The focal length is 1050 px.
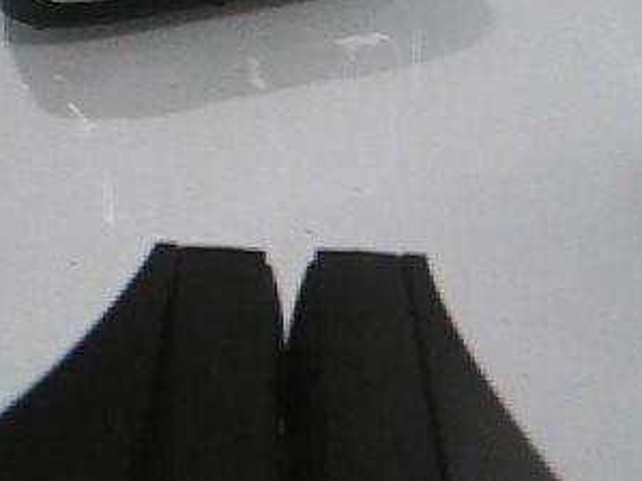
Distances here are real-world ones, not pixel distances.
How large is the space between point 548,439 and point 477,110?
0.20 metres

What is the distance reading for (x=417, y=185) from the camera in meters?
0.51

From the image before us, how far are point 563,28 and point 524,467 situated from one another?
1.811 ft

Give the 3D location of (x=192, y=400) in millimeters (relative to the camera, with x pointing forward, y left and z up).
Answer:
(91, 11, -13)

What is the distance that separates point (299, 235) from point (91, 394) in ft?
1.32

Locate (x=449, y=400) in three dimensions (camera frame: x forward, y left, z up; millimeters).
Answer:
(92, -11, -13)

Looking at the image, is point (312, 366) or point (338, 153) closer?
point (312, 366)

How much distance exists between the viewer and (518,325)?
439 millimetres

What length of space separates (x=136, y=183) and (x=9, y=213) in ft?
0.21

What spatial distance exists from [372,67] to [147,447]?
0.52 meters

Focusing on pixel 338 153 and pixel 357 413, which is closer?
pixel 357 413

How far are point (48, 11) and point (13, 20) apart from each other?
5.4cm

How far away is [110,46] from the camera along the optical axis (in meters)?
0.63

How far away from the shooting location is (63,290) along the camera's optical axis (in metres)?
0.47

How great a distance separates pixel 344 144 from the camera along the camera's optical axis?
1.763ft

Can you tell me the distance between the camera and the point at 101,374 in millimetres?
90

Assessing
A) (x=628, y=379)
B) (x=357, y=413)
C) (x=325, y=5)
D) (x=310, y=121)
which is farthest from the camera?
(x=325, y=5)

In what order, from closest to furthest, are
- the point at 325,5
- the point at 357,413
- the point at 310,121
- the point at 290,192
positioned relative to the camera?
the point at 357,413 < the point at 290,192 < the point at 310,121 < the point at 325,5

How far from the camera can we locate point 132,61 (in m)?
0.61

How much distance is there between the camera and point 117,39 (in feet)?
2.08

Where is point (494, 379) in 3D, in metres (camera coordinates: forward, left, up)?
(0.420, -0.067, -0.052)

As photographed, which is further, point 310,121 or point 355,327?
point 310,121

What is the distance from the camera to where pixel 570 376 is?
418mm
